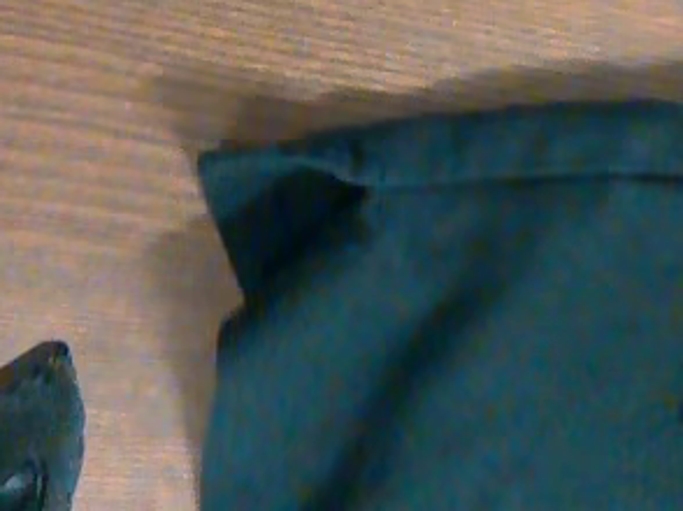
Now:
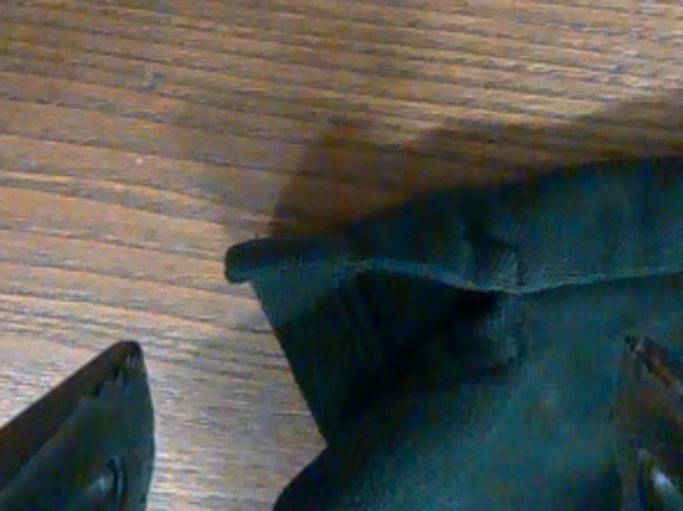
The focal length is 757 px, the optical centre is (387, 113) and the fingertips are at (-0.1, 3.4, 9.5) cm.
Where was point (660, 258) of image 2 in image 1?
[465, 170]
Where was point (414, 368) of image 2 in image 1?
[312, 238]
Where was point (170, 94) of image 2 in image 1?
[153, 60]
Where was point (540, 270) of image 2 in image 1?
[394, 174]
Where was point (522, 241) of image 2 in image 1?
[384, 155]
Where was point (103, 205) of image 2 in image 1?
[98, 135]
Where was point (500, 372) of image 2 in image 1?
[366, 247]
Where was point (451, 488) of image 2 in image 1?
[333, 321]
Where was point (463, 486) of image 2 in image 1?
[342, 319]
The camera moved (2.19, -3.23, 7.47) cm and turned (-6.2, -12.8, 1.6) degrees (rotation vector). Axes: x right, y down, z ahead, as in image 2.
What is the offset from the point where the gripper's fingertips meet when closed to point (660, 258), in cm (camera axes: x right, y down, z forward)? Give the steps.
Match in image 1: (465, 170)
Lens distortion: small
With the camera's turn undone = (465, 170) rotated by (6.2, 12.8, -1.6) degrees = (643, 84)
Parallax in y = 84 − 258 = -174 px
Pixels from centre = 84 − 113 = -29 px
Depth = (focal length × move down − pixels from centre × move ahead) / parallax = (757 × (-3.23) − (-29) × 7.47) / (-174) = (-2445.11 − (-216.63)) / (-174) = -2228.48 / (-174) = 12.8 cm
Right of the camera = (x − centre x) × depth / focal length = (660 − 387) × 12.8 / 757 = 4.6 cm
Down from the camera = (y − centre y) × depth / focal length = (258 − 113) × 12.8 / 757 = 2.5 cm
From the fingertips = (right, down, depth) − fingertips = (4.6, 2.5, 12.8) − (-0.1, 3.4, 9.5) = (4.7, -0.9, 3.3) cm
Between the fingers? no
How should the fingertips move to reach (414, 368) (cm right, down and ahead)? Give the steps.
Match in image 1: (312, 238)
Lens distortion: small
With the camera's turn undone = (312, 238) rotated by (6.2, 12.8, -1.6) degrees = (484, 155)
Parallax in y = 155 − 368 = -213 px
Pixels from centre = 155 − 113 = 42 px
Depth = (focal length × move down − pixels from centre × move ahead) / parallax = (757 × (-3.23) − 42 × 7.47) / (-213) = (-2445.11 − 313.74) / (-213) = -2758.85 / (-213) = 13.0 cm
Right of the camera = (x − centre x) × depth / focal length = (414 − 387) × 13.0 / 757 = 0.5 cm
Down from the camera = (y − centre y) × depth / focal length = (368 − 113) × 13.0 / 757 = 4.4 cm
From the fingertips = (right, down, depth) − fingertips = (0.5, 4.4, 13.0) − (-0.1, 3.4, 9.5) = (0.6, 1.0, 3.5) cm
Between the fingers? no
